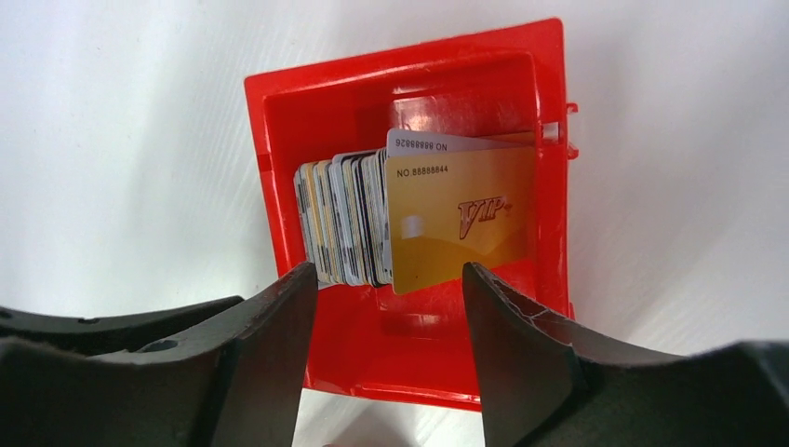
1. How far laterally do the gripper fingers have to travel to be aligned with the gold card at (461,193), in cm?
2.8cm to the right.
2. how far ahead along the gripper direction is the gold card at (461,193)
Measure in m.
0.024m.
